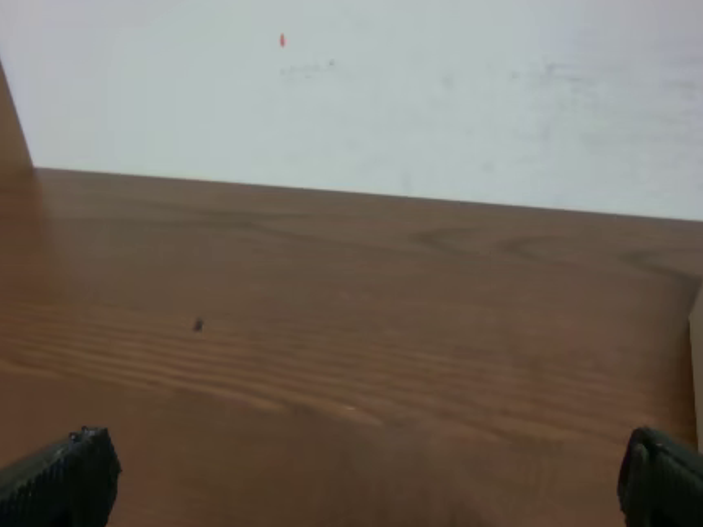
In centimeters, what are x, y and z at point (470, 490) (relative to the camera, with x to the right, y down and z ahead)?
(6.4, 12.1, 28.0)

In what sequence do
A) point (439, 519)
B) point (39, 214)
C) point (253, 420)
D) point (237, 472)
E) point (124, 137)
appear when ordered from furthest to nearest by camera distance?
1. point (124, 137)
2. point (39, 214)
3. point (253, 420)
4. point (237, 472)
5. point (439, 519)

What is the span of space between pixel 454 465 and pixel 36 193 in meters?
0.583

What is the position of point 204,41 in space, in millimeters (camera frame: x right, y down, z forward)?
(-160, -242, 580)

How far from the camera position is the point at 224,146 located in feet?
2.093

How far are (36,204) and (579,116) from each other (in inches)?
23.74

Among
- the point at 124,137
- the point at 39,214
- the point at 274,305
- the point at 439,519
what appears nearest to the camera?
the point at 439,519

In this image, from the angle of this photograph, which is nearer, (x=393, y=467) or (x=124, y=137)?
(x=393, y=467)

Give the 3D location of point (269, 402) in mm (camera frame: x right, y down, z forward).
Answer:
(-52, 88, 337)

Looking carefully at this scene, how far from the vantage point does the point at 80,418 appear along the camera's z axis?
1.067 ft

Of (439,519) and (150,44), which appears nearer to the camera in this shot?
(439,519)

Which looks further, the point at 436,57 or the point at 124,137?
the point at 124,137

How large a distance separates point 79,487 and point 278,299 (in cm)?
35.4

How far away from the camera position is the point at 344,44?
553 millimetres

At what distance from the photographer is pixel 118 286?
45.5 centimetres

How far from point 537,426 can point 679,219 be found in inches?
15.10

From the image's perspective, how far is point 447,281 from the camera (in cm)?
46.2

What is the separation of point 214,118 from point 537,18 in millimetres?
364

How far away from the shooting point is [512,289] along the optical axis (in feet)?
1.481

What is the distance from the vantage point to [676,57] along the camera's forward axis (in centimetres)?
49.9

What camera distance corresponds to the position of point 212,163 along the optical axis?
654mm

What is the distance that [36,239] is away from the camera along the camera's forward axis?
1.736 feet

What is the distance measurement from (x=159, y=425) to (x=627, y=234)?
476 millimetres
